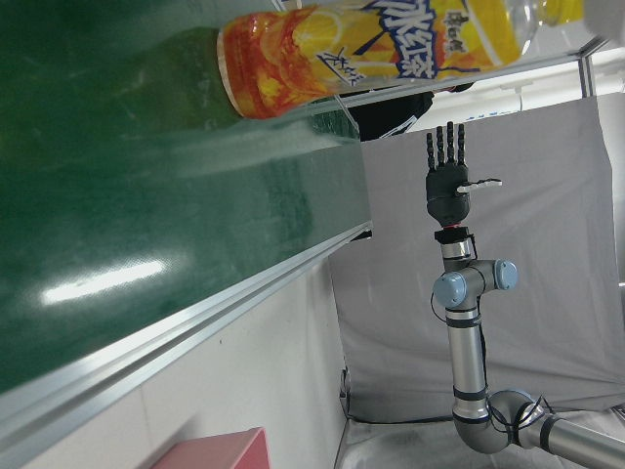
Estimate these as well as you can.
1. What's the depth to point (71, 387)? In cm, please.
Estimated at 13.0cm.
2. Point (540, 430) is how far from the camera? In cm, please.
Roughly 109.0cm.
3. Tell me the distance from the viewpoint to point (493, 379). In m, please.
I'd estimate 1.534m.
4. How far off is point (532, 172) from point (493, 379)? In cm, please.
Roughly 70.5cm in a straight line.
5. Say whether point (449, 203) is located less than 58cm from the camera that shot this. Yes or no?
No.
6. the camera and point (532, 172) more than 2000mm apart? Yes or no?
No.
